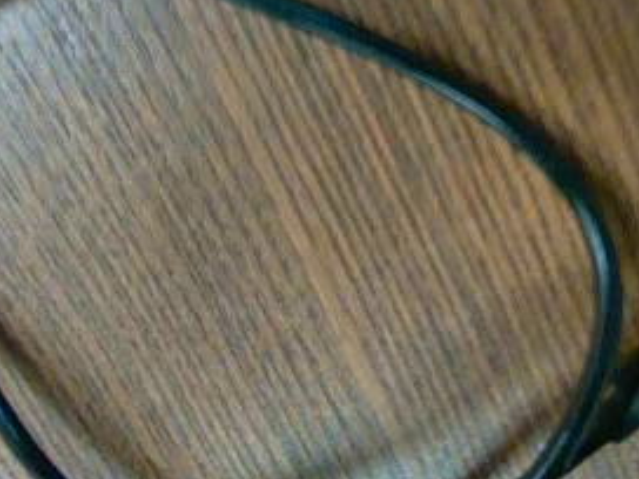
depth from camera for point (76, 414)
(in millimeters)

Approximately 123 millimeters.

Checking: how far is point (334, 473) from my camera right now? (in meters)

Approximately 0.117 meters.

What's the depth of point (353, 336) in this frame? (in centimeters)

Approximately 11.1 centimeters.

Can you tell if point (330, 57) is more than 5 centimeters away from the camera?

Yes.

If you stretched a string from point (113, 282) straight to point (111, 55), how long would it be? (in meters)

Approximately 0.033 meters.

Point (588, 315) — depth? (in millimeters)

Approximately 103 millimeters.

